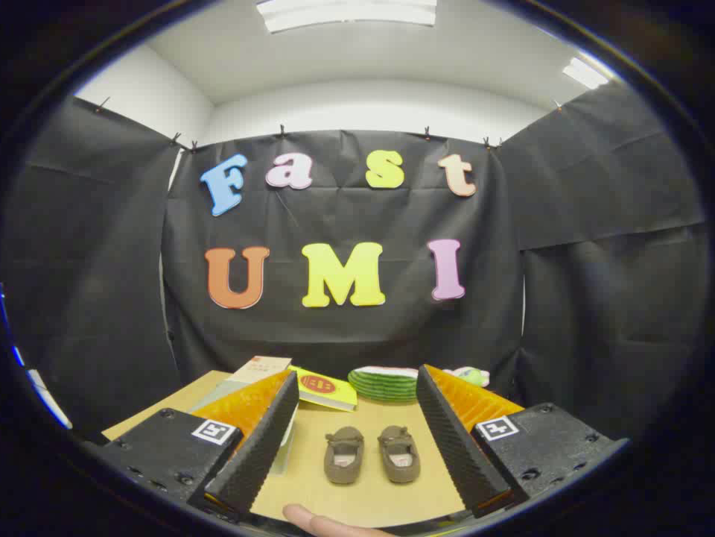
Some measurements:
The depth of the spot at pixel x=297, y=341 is one thousand five millimetres.
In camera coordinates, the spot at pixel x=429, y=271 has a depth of one thousand fifty-two millimetres.
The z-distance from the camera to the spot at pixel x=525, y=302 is nine hundred eighty-eight millimetres.
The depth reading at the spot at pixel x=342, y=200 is one thousand ninety-three millimetres.
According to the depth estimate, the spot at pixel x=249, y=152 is one thousand one hundred thirty millimetres from the camera.
